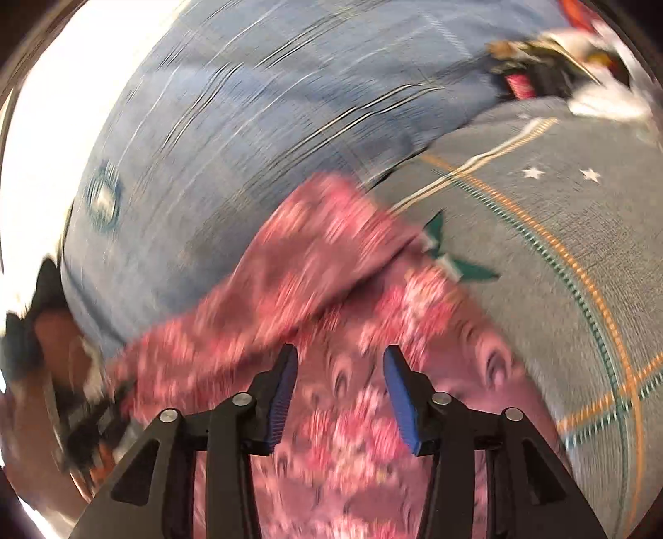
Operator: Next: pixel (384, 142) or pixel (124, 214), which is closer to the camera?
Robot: pixel (384, 142)
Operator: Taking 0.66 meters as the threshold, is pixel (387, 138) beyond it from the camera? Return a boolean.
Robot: false
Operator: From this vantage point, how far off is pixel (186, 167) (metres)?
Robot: approximately 0.327 meters
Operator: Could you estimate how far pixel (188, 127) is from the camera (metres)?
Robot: approximately 0.286 meters
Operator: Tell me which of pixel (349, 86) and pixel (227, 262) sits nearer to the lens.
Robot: pixel (349, 86)
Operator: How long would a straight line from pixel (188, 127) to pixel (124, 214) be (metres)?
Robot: approximately 0.242 meters
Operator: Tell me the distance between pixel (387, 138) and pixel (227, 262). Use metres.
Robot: approximately 0.337 meters
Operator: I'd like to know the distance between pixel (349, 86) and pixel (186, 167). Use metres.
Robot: approximately 0.270 meters
